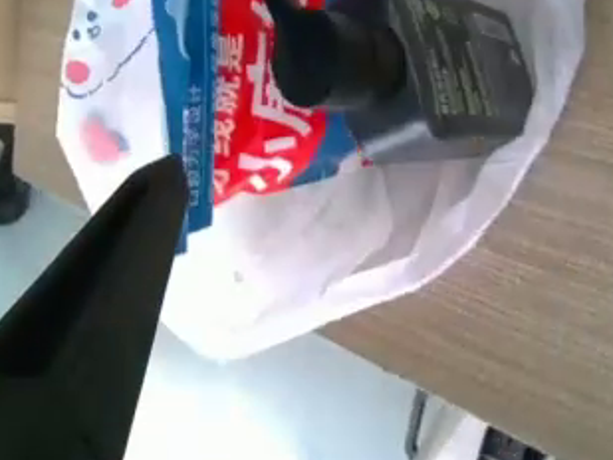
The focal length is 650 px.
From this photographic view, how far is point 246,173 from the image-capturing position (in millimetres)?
261

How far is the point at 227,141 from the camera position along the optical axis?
0.812 ft

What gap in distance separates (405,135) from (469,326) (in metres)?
0.111

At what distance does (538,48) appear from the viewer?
27.4cm

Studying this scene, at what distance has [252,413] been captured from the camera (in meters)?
1.622

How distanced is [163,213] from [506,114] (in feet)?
0.633

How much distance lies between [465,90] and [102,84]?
0.169m

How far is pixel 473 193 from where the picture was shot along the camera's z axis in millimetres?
293

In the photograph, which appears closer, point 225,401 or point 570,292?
point 570,292

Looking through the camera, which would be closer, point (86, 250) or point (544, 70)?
point (86, 250)

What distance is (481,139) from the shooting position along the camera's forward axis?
0.261 metres

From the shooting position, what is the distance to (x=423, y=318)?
32.1 centimetres

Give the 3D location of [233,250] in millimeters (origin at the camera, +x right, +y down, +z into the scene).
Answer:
(-38, 11, 355)

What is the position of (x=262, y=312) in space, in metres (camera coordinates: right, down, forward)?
(-0.020, 0.041, 0.329)

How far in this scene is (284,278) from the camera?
33.5 centimetres

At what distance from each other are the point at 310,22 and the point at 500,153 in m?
0.121

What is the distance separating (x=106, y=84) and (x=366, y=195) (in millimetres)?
134

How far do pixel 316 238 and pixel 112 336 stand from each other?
0.245 meters

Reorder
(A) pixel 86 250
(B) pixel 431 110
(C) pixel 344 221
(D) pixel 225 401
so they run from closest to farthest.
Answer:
1. (A) pixel 86 250
2. (B) pixel 431 110
3. (C) pixel 344 221
4. (D) pixel 225 401

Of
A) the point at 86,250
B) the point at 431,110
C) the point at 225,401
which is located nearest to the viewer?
the point at 86,250

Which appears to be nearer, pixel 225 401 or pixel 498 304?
pixel 498 304

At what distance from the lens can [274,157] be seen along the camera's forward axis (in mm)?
266

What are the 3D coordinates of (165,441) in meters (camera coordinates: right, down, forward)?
(-0.379, 0.579, 1.858)
